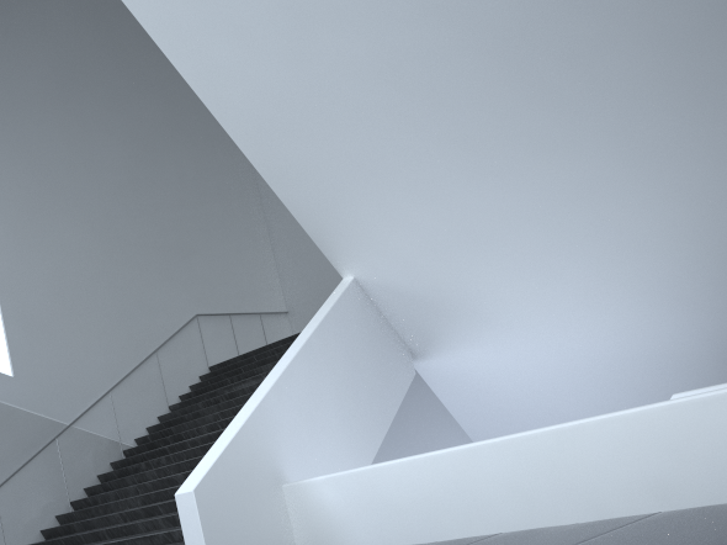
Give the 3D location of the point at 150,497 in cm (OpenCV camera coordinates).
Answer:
(-303, 321, 1538)

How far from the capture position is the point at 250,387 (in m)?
18.2

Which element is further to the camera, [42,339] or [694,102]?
[42,339]

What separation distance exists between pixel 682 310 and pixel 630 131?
10.5ft

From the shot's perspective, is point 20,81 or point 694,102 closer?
point 694,102

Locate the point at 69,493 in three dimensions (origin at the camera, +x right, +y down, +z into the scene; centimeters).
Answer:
(-489, 369, 1782)

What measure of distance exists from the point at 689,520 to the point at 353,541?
20.5 feet

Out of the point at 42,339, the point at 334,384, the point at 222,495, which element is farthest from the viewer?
the point at 42,339

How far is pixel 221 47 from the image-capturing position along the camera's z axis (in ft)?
40.6

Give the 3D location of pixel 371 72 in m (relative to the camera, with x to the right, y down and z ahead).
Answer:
(0.08, -2.12, 11.68)

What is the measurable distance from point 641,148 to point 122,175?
12.8 meters

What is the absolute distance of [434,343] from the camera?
16.9 meters

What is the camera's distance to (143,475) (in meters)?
16.8

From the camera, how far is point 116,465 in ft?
61.4

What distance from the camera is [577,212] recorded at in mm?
12409

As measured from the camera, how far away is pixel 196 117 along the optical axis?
24237 mm

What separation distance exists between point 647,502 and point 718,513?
11.2ft

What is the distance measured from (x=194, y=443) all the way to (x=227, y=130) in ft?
18.3

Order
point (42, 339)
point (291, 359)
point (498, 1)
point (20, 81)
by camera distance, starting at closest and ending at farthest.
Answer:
point (498, 1) < point (291, 359) < point (42, 339) < point (20, 81)

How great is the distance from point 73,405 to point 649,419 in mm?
12103

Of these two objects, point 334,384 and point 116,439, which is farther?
point 116,439

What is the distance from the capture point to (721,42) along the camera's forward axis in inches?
373

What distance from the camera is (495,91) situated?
11160mm
